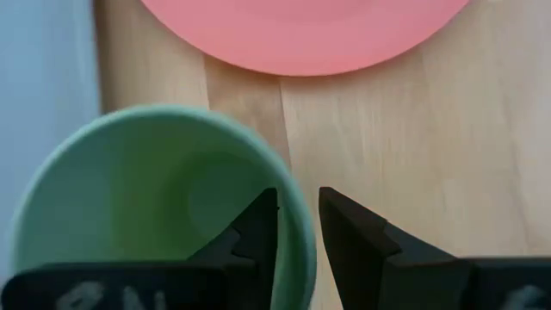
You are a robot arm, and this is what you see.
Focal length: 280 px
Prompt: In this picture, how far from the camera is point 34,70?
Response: 0.175 metres.

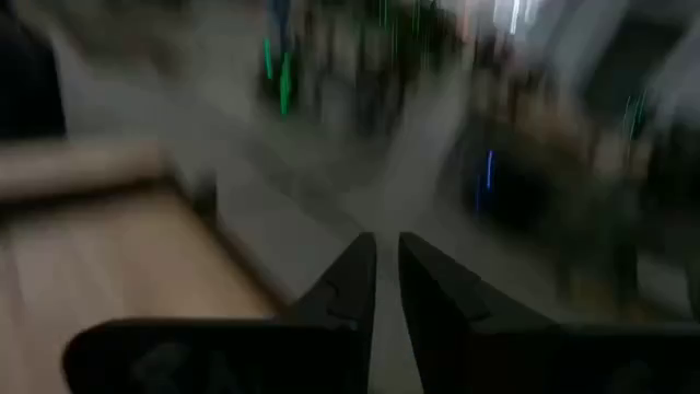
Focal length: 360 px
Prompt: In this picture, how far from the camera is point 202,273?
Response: 0.515 metres.

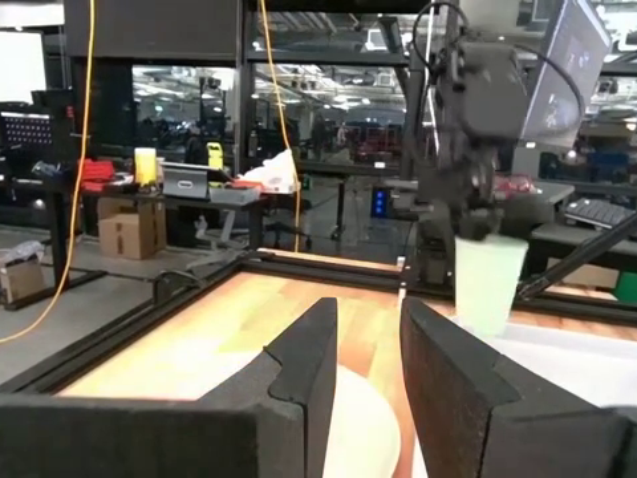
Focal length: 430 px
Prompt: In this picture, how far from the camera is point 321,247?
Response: 3.638 metres.

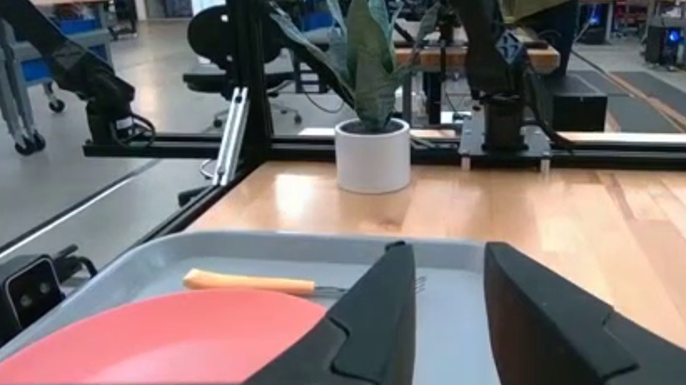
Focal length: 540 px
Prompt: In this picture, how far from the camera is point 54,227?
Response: 2.750 metres.

